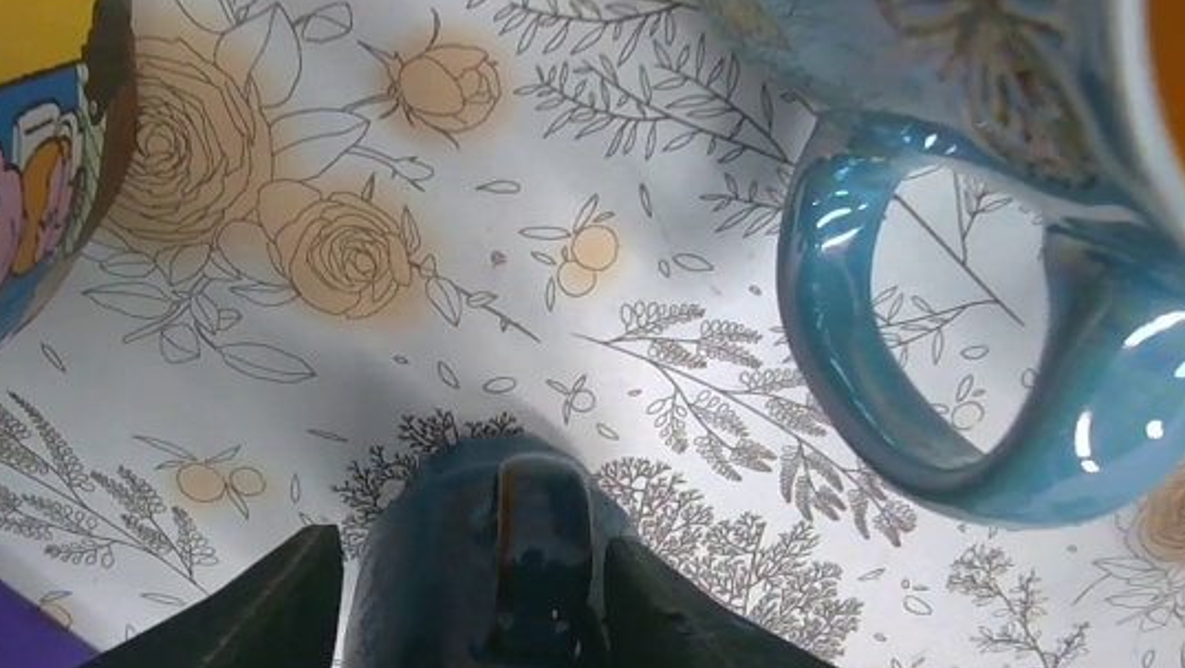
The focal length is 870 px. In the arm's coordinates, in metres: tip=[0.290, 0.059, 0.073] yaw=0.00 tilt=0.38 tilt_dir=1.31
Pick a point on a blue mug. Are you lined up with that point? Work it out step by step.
Blue mug: at (976, 40)
Going straight down, the gripper lands at: (470, 551)
Gap right in the picture ≈ 0.039 m
Gap up in the picture ≈ 0.083 m
Picture right, in the arm's axes = (cos(yaw), sin(yaw)) = (cos(0.00), sin(0.00)) = (1.000, 0.000)
Picture up, in the arm's axes = (-sin(yaw), cos(yaw)) = (0.000, 1.000)
Move = gap right × picture right + gap up × picture up = 0.039 × (1.000, 0.000) + 0.083 × (0.000, 1.000) = (0.039, 0.083) m
Target = tip + move = (0.290, 0.059) + (0.039, 0.083) = (0.329, 0.142) m
Length of the move = √(0.039² + 0.083²) = 0.092 m
Lined up (within 0.02 m)? 0.092 ≥ 0.02, so no
